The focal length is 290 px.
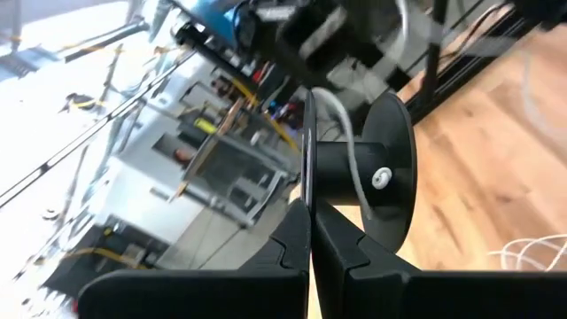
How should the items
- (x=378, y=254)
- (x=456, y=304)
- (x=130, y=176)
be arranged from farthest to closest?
(x=130, y=176)
(x=378, y=254)
(x=456, y=304)

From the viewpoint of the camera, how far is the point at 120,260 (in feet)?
7.849

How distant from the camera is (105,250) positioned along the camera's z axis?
235.2cm

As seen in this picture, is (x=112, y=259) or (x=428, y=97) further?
(x=112, y=259)

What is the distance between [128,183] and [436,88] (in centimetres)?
432.3

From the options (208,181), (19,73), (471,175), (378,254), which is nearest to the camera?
(378,254)

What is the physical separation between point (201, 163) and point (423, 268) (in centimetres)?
204.0

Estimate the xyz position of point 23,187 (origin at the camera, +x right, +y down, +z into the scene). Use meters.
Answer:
(-2.894, 0.277, 3.130)

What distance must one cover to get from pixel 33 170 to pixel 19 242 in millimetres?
784

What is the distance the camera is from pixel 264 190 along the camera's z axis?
219.9cm

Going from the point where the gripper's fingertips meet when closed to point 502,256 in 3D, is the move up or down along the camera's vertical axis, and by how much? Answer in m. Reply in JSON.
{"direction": "down", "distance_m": 0.094}

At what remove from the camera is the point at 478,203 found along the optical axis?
1.327ft

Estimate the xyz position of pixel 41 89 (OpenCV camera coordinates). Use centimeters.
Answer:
(-279.4, -83.6, 324.0)

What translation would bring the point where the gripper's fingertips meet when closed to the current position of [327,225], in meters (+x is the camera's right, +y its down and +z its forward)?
(0.001, -0.002, -0.031)

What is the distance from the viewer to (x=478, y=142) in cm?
46.4

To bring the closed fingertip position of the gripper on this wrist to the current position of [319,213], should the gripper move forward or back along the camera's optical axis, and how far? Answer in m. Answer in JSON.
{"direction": "back", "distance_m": 0.023}

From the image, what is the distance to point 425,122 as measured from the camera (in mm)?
610

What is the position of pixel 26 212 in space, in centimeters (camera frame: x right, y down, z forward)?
(-287.5, 55.3, 314.2)

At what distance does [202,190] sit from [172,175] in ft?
7.106

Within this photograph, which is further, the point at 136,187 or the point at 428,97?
the point at 136,187

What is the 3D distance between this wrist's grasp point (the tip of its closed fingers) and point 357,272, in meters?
0.053

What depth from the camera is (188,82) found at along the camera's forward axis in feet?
14.188

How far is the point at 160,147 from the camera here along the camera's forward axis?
4171 mm

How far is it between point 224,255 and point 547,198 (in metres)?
3.778

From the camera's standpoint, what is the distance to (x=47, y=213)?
331.1cm

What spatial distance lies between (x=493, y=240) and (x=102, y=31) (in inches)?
179.15

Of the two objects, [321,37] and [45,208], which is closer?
[321,37]
